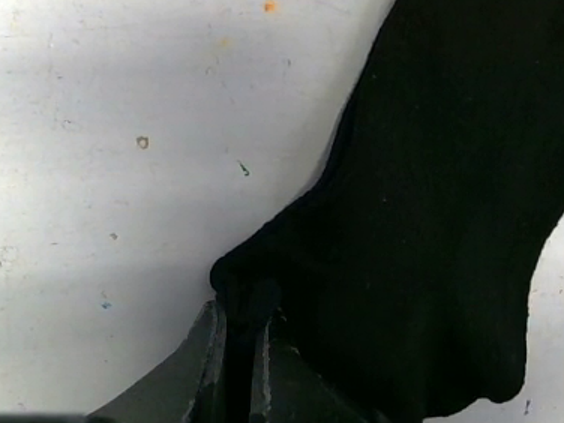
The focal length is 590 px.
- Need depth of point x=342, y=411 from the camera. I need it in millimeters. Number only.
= 81
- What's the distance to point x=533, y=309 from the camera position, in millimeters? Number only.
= 203
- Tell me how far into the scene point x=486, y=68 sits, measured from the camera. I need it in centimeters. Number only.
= 16.7
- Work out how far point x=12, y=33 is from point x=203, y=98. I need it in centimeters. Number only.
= 4.2
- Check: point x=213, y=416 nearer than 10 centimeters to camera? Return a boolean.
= True
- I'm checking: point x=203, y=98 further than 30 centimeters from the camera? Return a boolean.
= False
